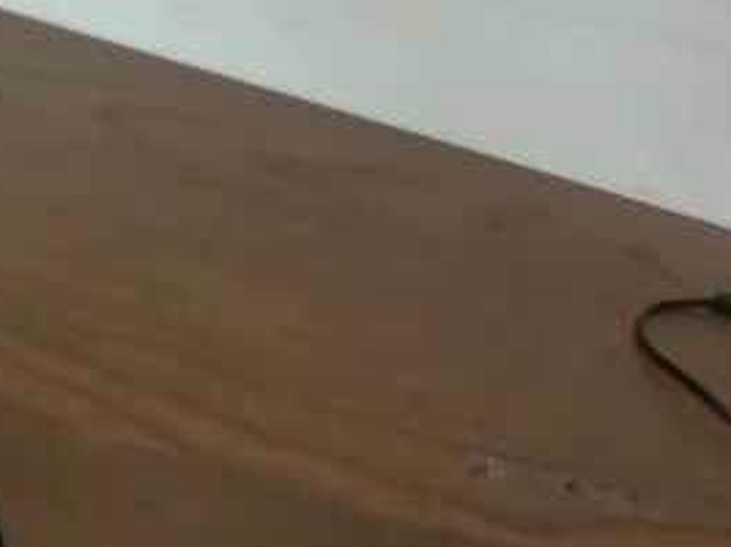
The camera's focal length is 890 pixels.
I wonder if the spot at (565, 422) is further away from the camera than the spot at (119, 4). (yes/no)
No.
Which is further into the scene, the spot at (496, 217) or the spot at (53, 490)?
Probably the spot at (496, 217).
I want the one farther from the camera, the spot at (264, 285) or the spot at (461, 206).
It's the spot at (461, 206).
Would you say the spot at (1, 143) lies more than 30 cm from where the camera is? (yes/no)
Yes.
Next, the distance between the spot at (53, 490) and the spot at (119, 4). Give it in cm. Round it.
About 41 cm, straight-line.
distance the spot at (496, 217) and the spot at (264, 285)
Give it in cm. Round it.
Best guess: 18 cm.
